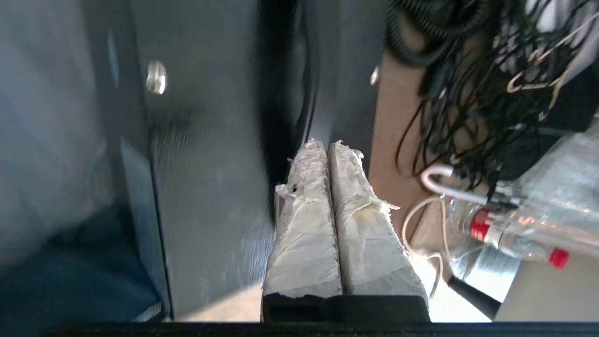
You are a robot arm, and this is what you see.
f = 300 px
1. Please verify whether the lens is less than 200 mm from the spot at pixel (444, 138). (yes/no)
no
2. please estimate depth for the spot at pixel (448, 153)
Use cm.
56 cm
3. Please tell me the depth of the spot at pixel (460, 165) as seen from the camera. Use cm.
58 cm
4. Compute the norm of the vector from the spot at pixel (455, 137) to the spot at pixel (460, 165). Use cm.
6 cm
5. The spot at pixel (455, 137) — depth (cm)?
56 cm
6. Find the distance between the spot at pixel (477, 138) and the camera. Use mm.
598 mm
